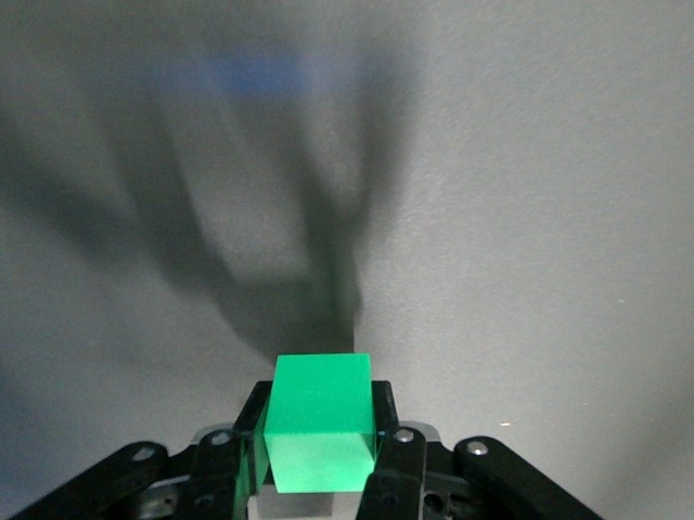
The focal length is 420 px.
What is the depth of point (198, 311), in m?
0.167
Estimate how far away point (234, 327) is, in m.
0.174
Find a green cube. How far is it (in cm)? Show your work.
Pixel: (319, 427)
Endpoints: (318, 354), (321, 490)
Size in the image = sqrt((321 - 318)^2 + (490 - 354)^2) = 136 px
True size: about 4.5 cm
Depth = focal length * true size / size in the image = 420 * 4.5 / 136 = 13.9 cm
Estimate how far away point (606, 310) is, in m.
0.185
